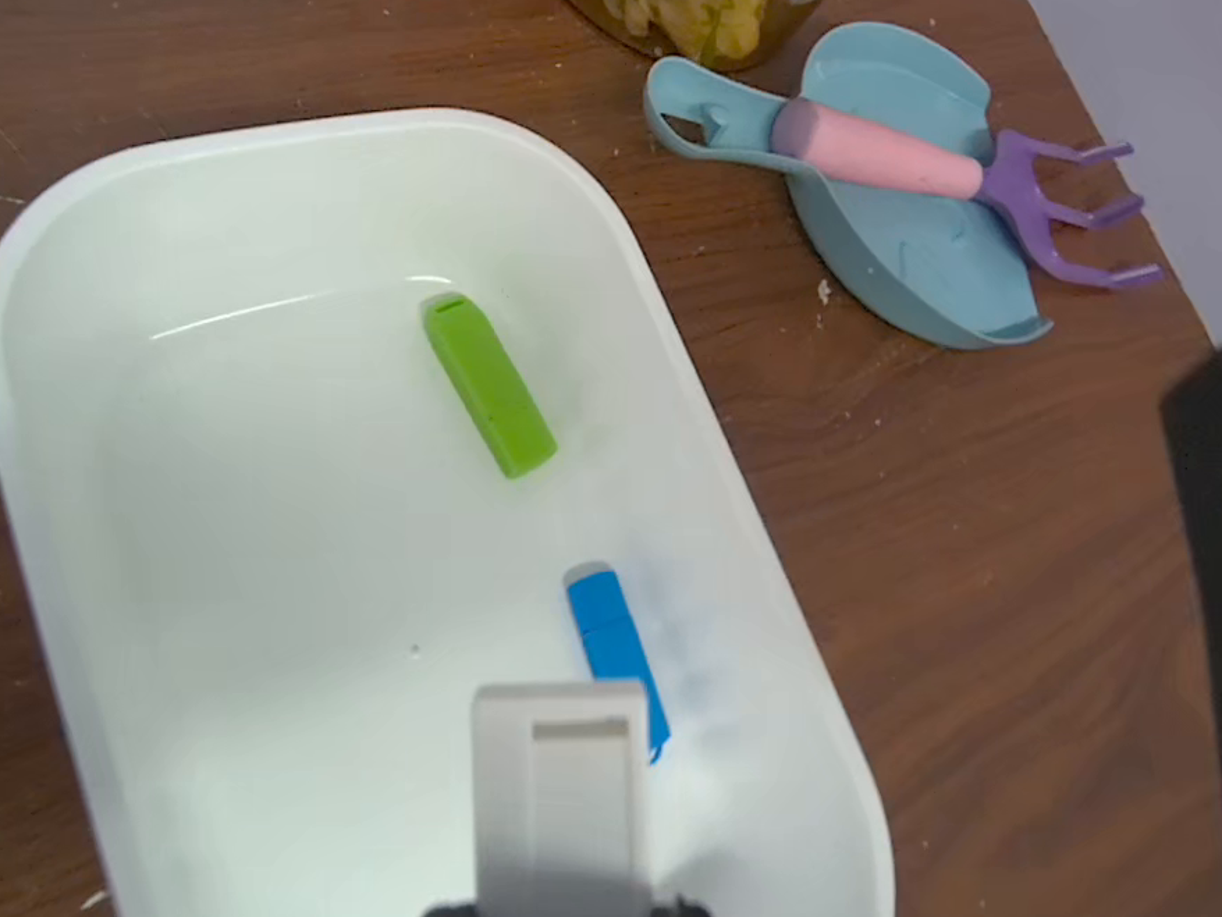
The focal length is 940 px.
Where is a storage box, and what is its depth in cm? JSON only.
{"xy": [288, 647], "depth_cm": 25.2}
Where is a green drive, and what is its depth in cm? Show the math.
Pixel: (489, 384)
Opposite edges: (439, 298), (536, 468)
Apparent span = sqrt((536 - 439)^2 + (468 - 298)^2) = 196 px
Physical span ≈ 5.9 cm
Depth = focal length * physical span / apparent span = 940 * 5.9 / 196 = 28.3 cm
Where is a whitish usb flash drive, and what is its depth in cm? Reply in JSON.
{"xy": [561, 788], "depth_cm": 8.2}
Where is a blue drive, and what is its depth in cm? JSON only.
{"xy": [614, 647], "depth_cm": 28.3}
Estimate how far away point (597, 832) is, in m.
0.082
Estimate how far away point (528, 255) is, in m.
0.297
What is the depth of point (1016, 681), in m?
0.354
